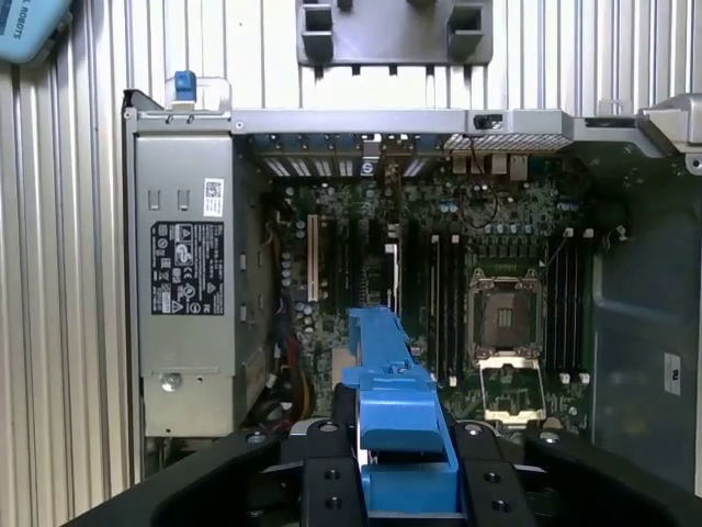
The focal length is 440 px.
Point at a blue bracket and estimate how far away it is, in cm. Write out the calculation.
Position in the image: (400, 416)
Opposite edges: (359, 419), (438, 404)
Span in pixels = √((438 - 359)² + (419 - 404)²) = 80 px
True span ≈ 2.1 cm
Depth = focal length × true span / span in pixels = 440 × 2.1 / 80 = 11.6 cm
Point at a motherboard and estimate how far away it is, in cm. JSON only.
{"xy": [474, 246], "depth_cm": 44.6}
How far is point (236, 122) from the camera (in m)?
0.289
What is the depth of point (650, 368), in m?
0.365
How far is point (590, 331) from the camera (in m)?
0.449
